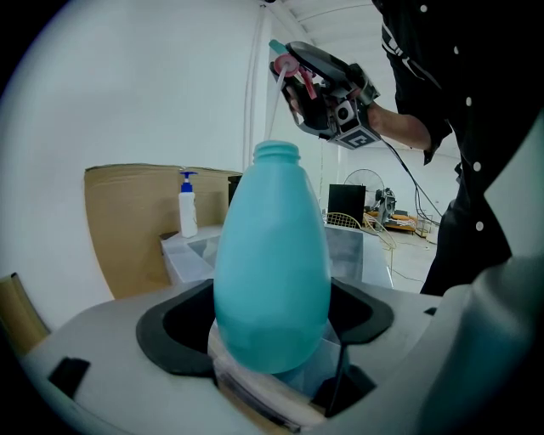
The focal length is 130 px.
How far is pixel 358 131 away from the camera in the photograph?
0.143m

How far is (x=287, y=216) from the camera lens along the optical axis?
6.9 cm

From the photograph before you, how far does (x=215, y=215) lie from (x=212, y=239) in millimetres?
168

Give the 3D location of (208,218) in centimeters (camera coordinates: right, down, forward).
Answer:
(-23.8, 1.1, 43.9)

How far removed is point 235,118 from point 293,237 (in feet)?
2.165

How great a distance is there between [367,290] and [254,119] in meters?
0.739

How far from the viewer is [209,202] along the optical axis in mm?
437

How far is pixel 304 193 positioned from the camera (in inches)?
3.04

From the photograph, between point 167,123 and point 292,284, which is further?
point 167,123

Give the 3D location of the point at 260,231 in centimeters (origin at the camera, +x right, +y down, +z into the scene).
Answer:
(-0.7, 0.8, 6.7)

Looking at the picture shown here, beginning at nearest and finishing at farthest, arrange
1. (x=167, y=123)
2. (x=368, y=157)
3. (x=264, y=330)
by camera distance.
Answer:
(x=264, y=330), (x=167, y=123), (x=368, y=157)

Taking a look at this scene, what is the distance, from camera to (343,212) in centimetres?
132.6

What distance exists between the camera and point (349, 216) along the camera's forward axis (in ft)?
4.088

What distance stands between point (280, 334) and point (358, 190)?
5.007ft

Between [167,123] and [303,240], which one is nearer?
[303,240]

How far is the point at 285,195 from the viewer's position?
0.072m

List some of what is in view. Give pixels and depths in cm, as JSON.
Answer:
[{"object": "spray bottle", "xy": [273, 279], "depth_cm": 6.2}]

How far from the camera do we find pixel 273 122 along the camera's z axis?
91.1 cm
